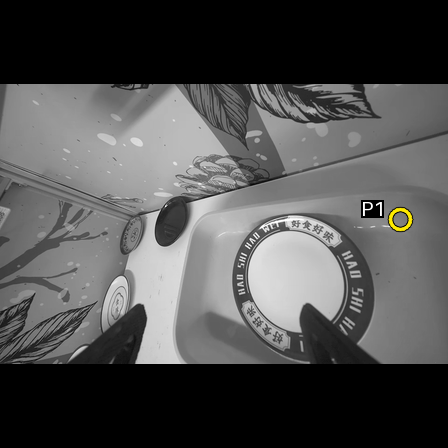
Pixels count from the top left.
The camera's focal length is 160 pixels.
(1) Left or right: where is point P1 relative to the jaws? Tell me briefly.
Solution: Going by the photo, right.
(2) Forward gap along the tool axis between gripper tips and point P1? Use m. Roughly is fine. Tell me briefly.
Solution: Around 0.11 m forward.
